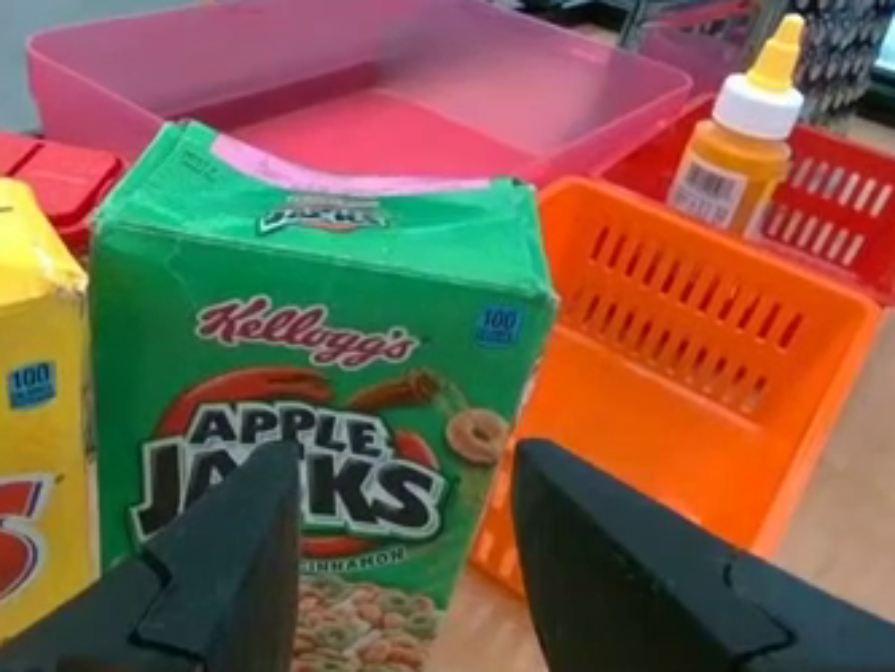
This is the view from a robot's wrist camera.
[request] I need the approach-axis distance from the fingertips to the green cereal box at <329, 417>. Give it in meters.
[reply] 0.036 meters
